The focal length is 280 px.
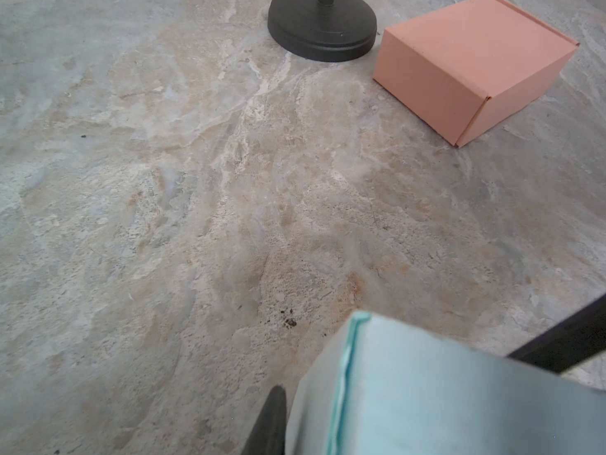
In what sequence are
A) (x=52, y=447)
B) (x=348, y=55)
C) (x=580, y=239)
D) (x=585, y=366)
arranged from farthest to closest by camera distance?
(x=348, y=55), (x=580, y=239), (x=585, y=366), (x=52, y=447)

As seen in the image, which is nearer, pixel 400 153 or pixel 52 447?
pixel 52 447

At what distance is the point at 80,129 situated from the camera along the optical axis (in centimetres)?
21.0

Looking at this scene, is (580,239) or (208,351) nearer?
(208,351)

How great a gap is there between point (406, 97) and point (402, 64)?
25mm

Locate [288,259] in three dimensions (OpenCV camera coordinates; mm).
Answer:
(-9, 19, 172)

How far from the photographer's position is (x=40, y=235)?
166 mm

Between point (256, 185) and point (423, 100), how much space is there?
0.521 feet

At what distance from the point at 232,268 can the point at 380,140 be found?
0.509ft

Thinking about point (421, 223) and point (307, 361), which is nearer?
point (307, 361)

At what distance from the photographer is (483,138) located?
0.247m

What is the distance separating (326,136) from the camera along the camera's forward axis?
23.0cm

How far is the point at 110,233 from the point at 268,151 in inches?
4.60

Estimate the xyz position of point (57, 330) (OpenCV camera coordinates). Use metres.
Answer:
(-0.127, 0.049, 0.141)

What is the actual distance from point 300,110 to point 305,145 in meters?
0.040

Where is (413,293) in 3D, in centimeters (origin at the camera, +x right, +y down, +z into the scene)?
(6.8, 3.9, 16.8)

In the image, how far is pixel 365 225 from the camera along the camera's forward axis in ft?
0.623

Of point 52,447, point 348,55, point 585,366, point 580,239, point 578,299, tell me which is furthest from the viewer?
point 348,55

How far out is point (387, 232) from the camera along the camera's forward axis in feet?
0.620

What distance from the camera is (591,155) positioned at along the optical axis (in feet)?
0.821

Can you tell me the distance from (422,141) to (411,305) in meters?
0.138

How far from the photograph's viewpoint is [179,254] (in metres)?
0.168

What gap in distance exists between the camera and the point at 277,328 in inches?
5.94
